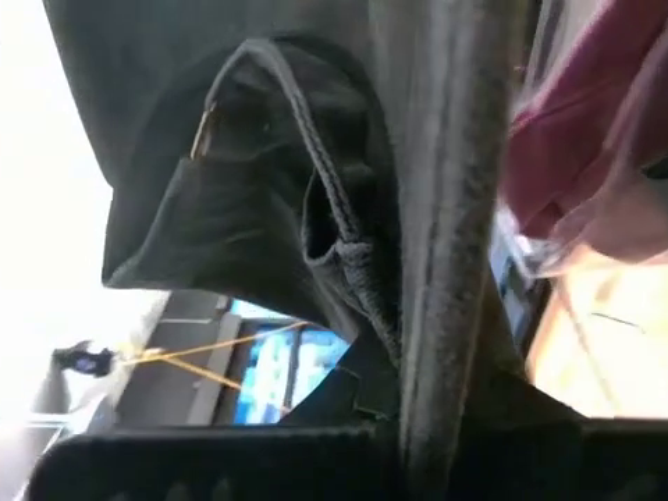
| the spot at pixel (35, 319) depth | 335 cm |
| nearer the camera, the spot at pixel (70, 358) or the spot at pixel (571, 194) | the spot at pixel (571, 194) |
| the spot at pixel (70, 358) to the spot at pixel (615, 125) dist | 431 cm |
| farther from lens, the spot at pixel (615, 125) or the spot at pixel (11, 105) | the spot at pixel (11, 105) |
| depth of the spot at pixel (210, 227) | 15 cm |
| camera-to-spot at pixel (273, 274) distance | 15 cm |
| line length the spot at pixel (35, 319) to the spot at pixel (273, 274) | 386 cm |
